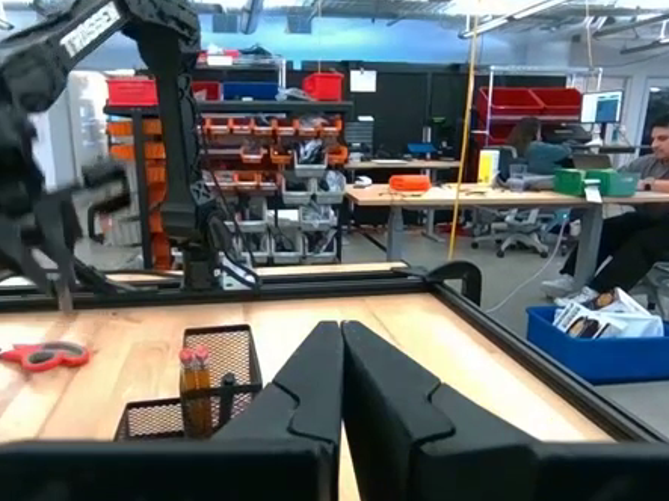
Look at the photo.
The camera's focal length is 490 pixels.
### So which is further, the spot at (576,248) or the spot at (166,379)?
spot at (576,248)

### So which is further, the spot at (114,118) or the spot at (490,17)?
spot at (490,17)

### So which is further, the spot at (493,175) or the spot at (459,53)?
spot at (459,53)

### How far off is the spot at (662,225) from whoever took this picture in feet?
8.5

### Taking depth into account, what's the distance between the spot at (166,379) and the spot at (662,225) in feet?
9.1

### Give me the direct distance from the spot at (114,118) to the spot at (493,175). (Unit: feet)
7.1

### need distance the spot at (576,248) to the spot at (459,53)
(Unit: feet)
9.1

